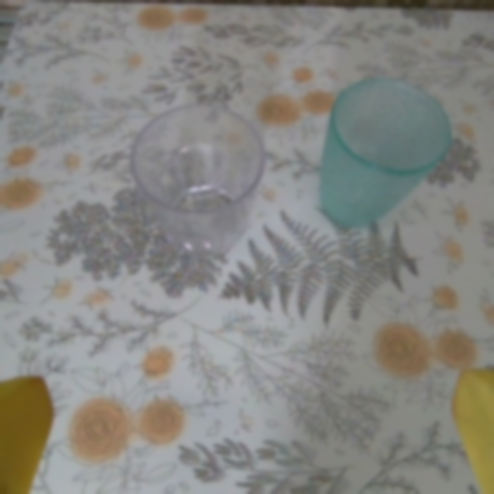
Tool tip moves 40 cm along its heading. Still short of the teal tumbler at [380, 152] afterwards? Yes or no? No.
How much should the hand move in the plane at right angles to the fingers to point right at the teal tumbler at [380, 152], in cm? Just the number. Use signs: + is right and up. [10.4, 0.0]
